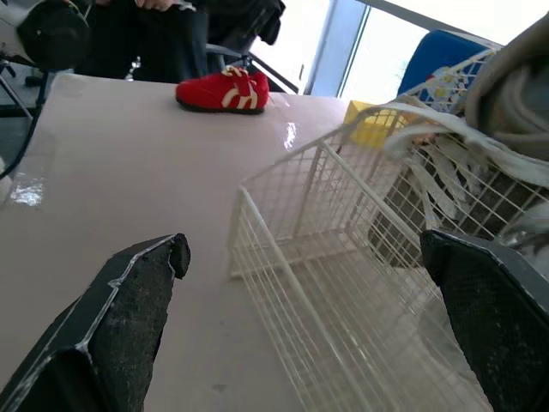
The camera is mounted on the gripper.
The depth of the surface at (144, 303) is 7.7cm.
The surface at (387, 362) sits 29.3cm from the camera.
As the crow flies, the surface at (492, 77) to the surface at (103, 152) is 42.4cm.
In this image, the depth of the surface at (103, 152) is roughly 43.6cm.
